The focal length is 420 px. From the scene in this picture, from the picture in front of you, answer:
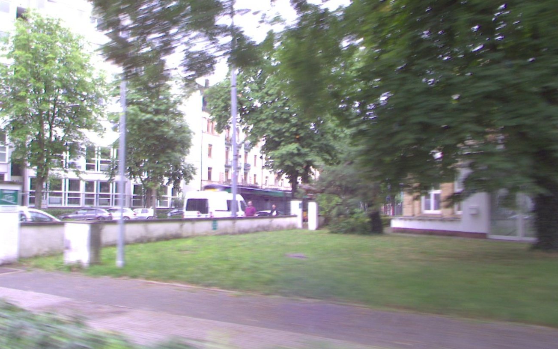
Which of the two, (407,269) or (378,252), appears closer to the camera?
(407,269)

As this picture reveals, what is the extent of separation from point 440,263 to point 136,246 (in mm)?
8201

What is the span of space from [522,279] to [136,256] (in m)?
7.89

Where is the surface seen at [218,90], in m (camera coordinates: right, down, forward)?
(-0.59, -0.78, 4.02)

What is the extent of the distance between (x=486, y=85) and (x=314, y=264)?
194 inches

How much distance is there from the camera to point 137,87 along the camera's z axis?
5907 mm

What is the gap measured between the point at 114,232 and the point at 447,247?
10905mm

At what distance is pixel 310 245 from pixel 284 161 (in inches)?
599

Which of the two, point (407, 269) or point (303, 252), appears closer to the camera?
point (407, 269)

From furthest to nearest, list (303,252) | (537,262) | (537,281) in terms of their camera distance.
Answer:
(303,252) > (537,262) > (537,281)

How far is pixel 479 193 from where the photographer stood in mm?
9384

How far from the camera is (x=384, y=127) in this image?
9807 millimetres

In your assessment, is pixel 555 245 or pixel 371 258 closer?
pixel 371 258

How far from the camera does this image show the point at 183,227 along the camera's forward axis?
15214 mm

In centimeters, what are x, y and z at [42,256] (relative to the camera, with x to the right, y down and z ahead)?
(-589, 196, 992)

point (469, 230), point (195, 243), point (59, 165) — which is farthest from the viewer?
point (59, 165)

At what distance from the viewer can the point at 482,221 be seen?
784 inches

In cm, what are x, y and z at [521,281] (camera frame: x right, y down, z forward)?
(411, 177, 755)

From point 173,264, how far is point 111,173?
35862mm

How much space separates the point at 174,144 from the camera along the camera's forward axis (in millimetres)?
22245

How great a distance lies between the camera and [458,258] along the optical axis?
11441mm

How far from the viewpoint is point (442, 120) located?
30.9ft

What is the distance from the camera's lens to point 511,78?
9127 millimetres
